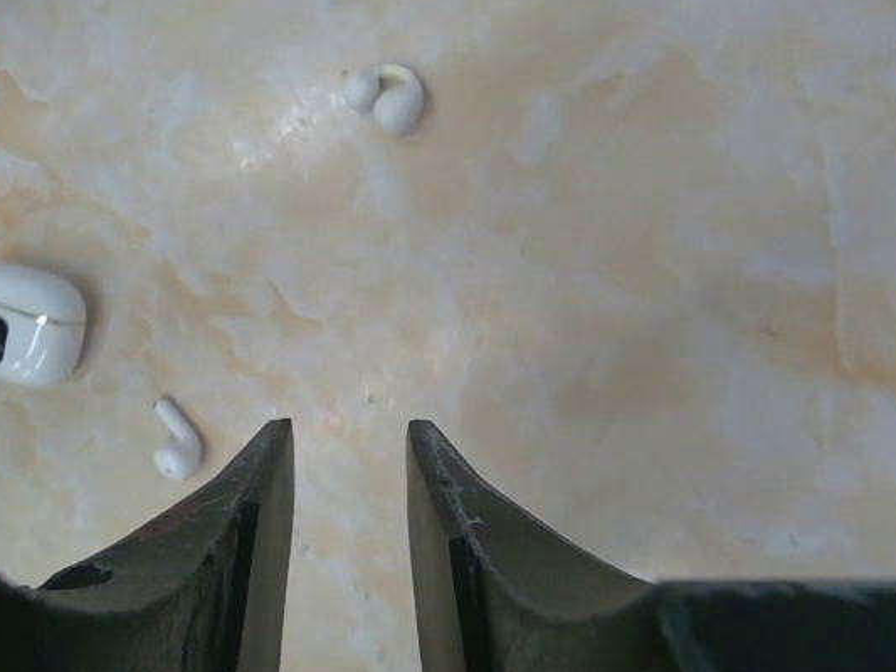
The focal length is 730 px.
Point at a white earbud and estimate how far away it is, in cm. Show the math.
Location: (179, 456)
Edges: (178, 407), (178, 479)
Size in the image = 479 − 407 = 72 px
Real size ≈ 2.7 cm
Depth = focal length × real size ÷ size in the image = 730 × 2.7 ÷ 72 = 27.4 cm
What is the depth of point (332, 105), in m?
0.260
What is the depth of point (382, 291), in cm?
25.7
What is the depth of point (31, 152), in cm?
29.8
